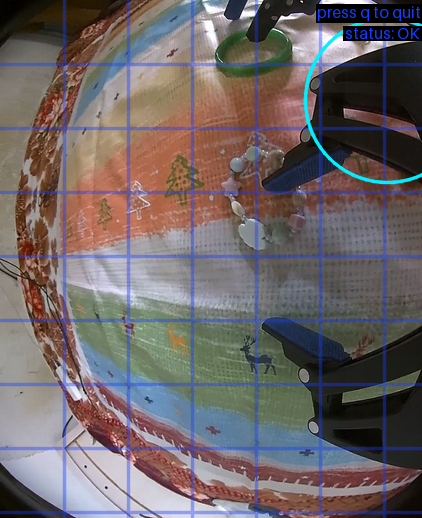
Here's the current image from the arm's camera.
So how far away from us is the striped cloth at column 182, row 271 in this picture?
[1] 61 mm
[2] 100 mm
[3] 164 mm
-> 3
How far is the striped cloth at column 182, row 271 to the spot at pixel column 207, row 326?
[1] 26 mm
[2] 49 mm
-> 2
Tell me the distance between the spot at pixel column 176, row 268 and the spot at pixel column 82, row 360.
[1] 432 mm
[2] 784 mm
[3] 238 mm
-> 1
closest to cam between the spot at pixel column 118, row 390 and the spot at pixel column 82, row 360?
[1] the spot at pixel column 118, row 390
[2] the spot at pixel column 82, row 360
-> 1
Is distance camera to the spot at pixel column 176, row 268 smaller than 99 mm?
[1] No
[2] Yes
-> 1
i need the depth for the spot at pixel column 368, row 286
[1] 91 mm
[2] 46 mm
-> 1
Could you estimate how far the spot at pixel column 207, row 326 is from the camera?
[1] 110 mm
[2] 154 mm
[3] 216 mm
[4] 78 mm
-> 2
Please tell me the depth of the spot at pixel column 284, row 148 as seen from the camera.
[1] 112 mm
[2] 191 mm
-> 1
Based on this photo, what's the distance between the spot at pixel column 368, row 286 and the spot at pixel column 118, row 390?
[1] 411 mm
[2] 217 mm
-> 1
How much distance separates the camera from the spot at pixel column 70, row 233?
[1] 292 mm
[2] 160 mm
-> 1
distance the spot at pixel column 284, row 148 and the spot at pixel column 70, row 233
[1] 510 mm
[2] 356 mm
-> 2
